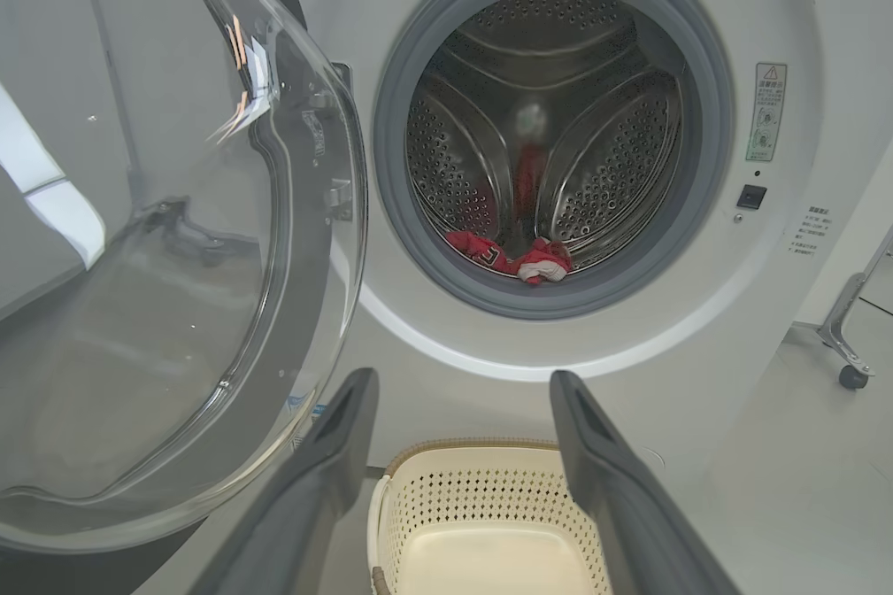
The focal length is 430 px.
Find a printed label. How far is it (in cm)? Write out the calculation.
Location: (768, 72)
Edge pixels: (761, 160), (772, 64)
Span in the image = √((772 − 761)² + (160 − 64)²) = 97 px
True span ≈ 7.5 cm
Depth = focal length × true span / span in the image = 430 × 7.5 / 97 = 33.2 cm
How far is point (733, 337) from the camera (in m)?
0.441
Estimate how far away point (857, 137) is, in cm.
33.5
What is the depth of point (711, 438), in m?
0.515
